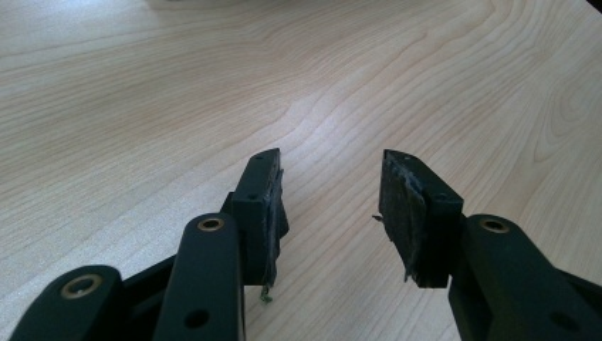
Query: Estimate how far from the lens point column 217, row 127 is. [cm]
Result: 15.6
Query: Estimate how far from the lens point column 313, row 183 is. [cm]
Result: 15.9
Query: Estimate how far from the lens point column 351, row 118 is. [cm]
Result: 18.7
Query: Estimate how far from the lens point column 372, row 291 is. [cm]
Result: 14.4
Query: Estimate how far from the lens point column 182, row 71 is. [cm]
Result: 16.4
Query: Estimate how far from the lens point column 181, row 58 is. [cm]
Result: 16.7
